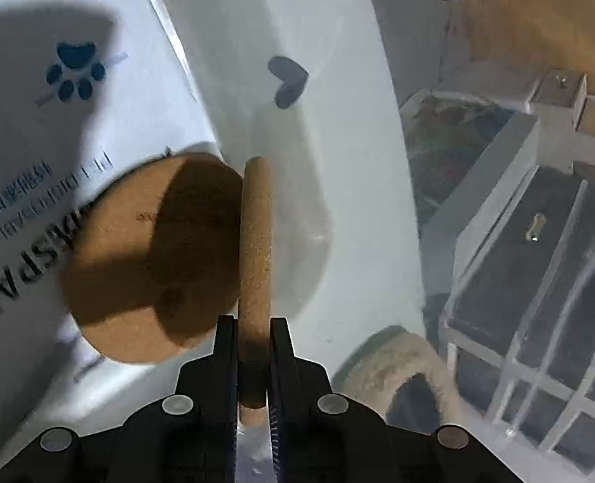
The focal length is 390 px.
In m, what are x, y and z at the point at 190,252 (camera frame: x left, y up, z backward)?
(0.037, -0.004, -0.132)

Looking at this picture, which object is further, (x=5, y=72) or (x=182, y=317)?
(x=182, y=317)

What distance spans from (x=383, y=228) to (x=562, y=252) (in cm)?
30.0

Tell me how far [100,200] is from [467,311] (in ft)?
1.27

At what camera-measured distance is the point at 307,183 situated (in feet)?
0.61

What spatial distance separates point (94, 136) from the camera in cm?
10.3

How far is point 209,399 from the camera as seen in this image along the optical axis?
8.2cm

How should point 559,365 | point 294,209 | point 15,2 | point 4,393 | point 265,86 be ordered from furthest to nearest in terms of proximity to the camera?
point 559,365 > point 294,209 > point 265,86 > point 4,393 > point 15,2

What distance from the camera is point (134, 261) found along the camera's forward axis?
0.390ft

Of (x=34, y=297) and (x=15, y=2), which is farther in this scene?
(x=34, y=297)

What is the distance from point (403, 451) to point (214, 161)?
106 mm

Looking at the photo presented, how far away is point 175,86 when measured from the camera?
116 mm

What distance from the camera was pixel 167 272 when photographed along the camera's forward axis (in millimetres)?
128

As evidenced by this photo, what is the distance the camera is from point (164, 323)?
133 millimetres

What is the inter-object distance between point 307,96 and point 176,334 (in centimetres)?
11.8

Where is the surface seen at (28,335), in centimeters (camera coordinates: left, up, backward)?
(8.7, -3.2, -10.4)

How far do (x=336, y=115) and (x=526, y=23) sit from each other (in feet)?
2.18

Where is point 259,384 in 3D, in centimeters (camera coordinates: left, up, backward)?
(0.9, -3.8, -9.8)

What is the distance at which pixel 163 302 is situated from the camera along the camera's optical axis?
0.427ft

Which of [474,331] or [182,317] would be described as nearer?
[182,317]

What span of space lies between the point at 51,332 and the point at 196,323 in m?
0.05

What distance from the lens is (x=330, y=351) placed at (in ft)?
0.82

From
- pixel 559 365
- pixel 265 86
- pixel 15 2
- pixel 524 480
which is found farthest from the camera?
pixel 524 480
